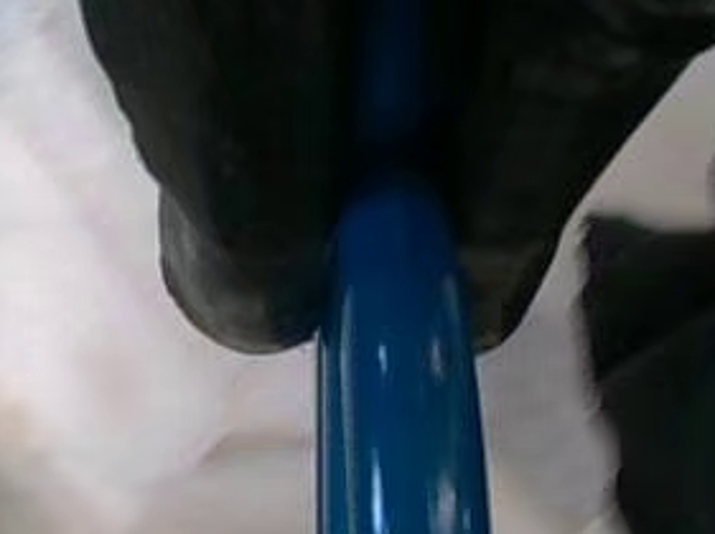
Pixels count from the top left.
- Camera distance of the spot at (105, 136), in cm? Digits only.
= 62.0
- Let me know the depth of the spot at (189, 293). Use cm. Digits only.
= 9.1
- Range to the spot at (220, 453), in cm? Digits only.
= 64.4
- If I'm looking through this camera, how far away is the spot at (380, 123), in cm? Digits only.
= 7.1
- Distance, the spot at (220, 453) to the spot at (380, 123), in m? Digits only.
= 0.595
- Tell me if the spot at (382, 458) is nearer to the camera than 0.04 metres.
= no
